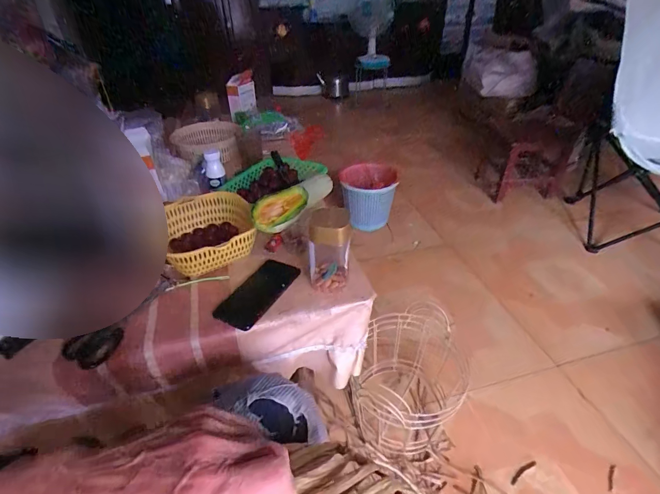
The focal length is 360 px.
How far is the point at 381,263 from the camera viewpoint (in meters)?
1.40

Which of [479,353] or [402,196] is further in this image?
[402,196]

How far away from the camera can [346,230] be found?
55.9 centimetres

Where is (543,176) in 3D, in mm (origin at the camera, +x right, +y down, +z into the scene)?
(993, -328, 1686)

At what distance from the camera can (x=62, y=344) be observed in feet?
1.77

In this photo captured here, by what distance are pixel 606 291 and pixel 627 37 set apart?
890mm

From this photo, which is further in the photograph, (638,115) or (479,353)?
(638,115)

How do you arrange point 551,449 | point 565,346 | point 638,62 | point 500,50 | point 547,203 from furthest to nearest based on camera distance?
point 500,50, point 547,203, point 638,62, point 565,346, point 551,449

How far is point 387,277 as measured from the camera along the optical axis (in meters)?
1.40

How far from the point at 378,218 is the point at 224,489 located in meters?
1.30

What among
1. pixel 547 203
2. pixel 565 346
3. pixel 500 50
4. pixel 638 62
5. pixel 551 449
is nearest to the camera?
pixel 551 449

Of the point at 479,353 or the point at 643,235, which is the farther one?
the point at 643,235

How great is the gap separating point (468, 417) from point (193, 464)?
2.738ft

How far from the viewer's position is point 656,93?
133.3 centimetres

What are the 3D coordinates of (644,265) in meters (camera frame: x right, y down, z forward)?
(1.135, 0.066, 1.306)

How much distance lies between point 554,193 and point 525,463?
1.31 metres

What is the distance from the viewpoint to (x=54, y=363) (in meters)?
0.54

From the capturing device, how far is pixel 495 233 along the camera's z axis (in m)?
1.63

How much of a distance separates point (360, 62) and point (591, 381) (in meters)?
2.43

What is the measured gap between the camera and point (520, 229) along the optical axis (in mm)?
1707

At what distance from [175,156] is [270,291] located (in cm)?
61.4

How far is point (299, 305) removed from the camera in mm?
610

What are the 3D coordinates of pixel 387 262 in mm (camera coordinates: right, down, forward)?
(222, 61, 1394)
